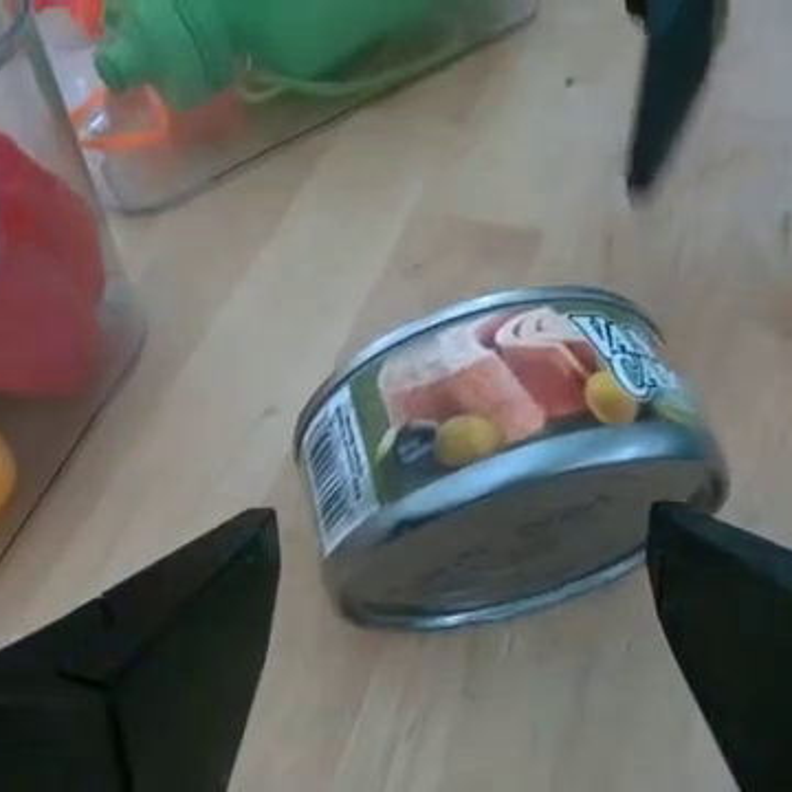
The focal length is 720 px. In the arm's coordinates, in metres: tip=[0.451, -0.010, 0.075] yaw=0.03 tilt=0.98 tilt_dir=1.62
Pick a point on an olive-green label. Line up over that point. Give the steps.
Olive-green label: at (531, 372)
Going straight down, the gripper lands at: (445, 669)
Gap right in the picture ≈ 0.015 m
Gap up in the picture ≈ 0.033 m
Picture right, in the arm's axes = (cos(yaw), sin(yaw)) = (cos(0.03), sin(0.03)) = (1.000, 0.030)
Picture up, in the arm's axes = (-sin(yaw), cos(yaw)) = (-0.030, 1.000)
Move = gap right × picture right + gap up × picture up = 0.015 × (1.000, 0.030) + 0.033 × (-0.030, 1.000) = (0.014, 0.033) m
Target = tip + move = (0.451, -0.010) + (0.014, 0.033) = (0.465, 0.023) m
Distance to move = √(0.014² + 0.033²) = 0.036 m
Lined up already (within 0.02 m)? 0.036 ≥ 0.02, so no
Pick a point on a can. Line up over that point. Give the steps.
Can: at (502, 432)
Going straight down, the gripper lands at: (445, 669)
Gap right in the picture ≈ 0.009 m
Gap up in the picture ≈ 0.021 m
Picture right, in the arm's axes = (cos(yaw), sin(yaw)) = (cos(0.03), sin(0.03)) = (1.000, 0.030)
Picture up, in the arm's axes = (-sin(yaw), cos(yaw)) = (-0.030, 1.000)
Move = gap right × picture right + gap up × picture up = 0.009 × (1.000, 0.030) + 0.021 × (-0.030, 1.000) = (0.008, 0.021) m
Target = tip + move = (0.451, -0.010) + (0.008, 0.021) = (0.459, 0.011) m
Distance to move = √(0.008² + 0.021²) = 0.022 m
Lined up already (within 0.02 m)? 0.022 ≥ 0.02, so no
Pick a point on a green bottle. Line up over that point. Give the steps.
Green bottle: at (174, 45)
Going straight down, the gripper lands at: (445, 669)
Gap right in the picture ≈ -0.089 m
Gap up in the picture ≈ 0.205 m
Picture right, in the arm's axes = (cos(yaw), sin(yaw)) = (cos(0.03), sin(0.03)) = (1.000, 0.030)
Picture up, in the arm's axes = (-sin(yaw), cos(yaw)) = (-0.030, 1.000)
Move = gap right × picture right + gap up × picture up = -0.089 × (1.000, 0.030) + 0.205 × (-0.030, 1.000) = (-0.095, 0.202) m
Target = tip + move = (0.451, -0.010) + (-0.095, 0.202) = (0.356, 0.192) m
Distance to move = √((-0.095)² + 0.202²) = 0.223 m
Lined up already (within 0.02 m)? 0.223 ≥ 0.02, so no
